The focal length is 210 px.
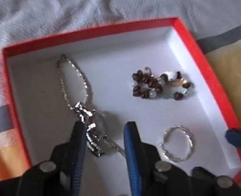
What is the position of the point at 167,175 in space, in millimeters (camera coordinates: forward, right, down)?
(77, 19, 31)

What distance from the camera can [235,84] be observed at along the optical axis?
0.870 feet

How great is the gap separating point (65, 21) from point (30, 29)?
0.042 meters

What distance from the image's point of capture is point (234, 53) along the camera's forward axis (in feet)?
0.959

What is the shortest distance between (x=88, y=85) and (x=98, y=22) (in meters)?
0.082

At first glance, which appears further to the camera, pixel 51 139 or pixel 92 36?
pixel 92 36

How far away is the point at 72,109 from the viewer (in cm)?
19.2

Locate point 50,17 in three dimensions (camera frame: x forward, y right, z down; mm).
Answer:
(219, -82, -93)

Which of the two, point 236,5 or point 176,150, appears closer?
point 176,150

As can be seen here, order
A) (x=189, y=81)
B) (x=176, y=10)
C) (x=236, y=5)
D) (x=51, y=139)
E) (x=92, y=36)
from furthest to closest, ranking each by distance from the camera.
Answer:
(x=236, y=5)
(x=176, y=10)
(x=189, y=81)
(x=92, y=36)
(x=51, y=139)

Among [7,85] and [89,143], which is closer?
[7,85]

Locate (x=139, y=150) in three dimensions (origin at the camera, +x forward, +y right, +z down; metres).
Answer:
(0.095, 0.009, 0.025)

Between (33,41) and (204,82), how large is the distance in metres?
0.191

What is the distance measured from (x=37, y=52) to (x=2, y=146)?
94mm

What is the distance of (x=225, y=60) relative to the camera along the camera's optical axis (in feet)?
0.914

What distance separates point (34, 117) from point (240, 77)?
11.15 inches

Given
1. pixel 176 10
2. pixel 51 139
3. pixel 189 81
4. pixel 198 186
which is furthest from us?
pixel 176 10

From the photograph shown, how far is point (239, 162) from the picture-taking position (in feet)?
0.671

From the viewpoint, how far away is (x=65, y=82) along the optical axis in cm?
20.0

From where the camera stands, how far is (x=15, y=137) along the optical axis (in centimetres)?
16.4

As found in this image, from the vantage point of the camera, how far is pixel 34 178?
71 millimetres

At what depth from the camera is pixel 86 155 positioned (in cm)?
18.2

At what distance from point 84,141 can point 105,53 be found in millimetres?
138
